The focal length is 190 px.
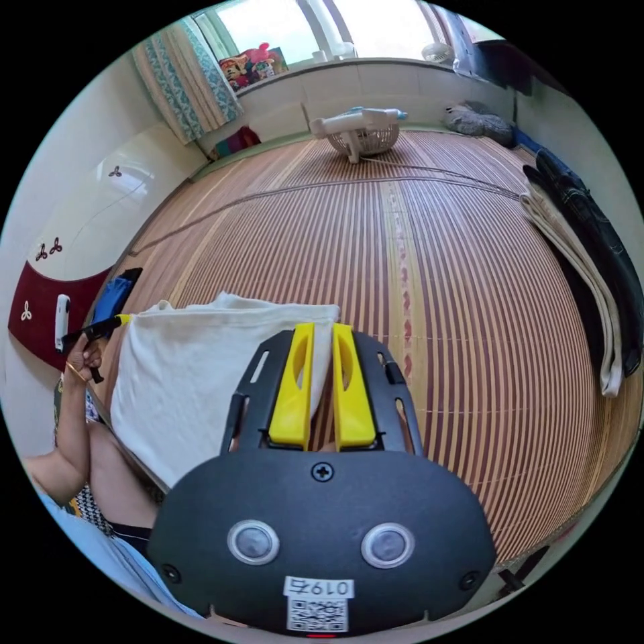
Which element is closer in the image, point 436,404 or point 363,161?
point 436,404

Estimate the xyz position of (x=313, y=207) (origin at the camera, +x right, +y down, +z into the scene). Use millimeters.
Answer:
(-30, -339, 475)

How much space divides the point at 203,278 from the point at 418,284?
0.534 metres

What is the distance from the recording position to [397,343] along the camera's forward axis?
272 millimetres

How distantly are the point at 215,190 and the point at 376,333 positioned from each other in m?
1.278

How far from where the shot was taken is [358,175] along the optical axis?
0.538 meters

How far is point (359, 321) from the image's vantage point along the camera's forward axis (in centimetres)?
30.2

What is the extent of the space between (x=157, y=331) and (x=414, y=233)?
2.287 feet

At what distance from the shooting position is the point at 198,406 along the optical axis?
0.313 m

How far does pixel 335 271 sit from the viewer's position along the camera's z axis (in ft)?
1.169

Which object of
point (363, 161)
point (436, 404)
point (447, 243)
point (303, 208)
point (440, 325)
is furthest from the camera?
point (363, 161)

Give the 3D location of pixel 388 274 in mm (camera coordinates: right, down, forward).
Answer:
(116, -94, 323)

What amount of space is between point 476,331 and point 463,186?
0.511m

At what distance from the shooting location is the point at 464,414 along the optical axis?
0.658 feet

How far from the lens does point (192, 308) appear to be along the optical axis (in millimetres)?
382

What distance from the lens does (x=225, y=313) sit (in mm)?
361

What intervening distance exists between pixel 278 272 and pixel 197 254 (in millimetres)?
377

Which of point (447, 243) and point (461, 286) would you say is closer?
point (461, 286)

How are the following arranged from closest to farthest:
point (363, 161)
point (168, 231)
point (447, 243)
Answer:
point (447, 243) < point (363, 161) < point (168, 231)

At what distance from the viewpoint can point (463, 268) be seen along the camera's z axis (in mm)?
285

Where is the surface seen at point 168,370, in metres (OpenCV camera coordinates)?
(-0.387, 0.109, 0.364)

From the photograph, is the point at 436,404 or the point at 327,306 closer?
the point at 436,404

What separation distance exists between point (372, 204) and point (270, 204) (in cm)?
34.8
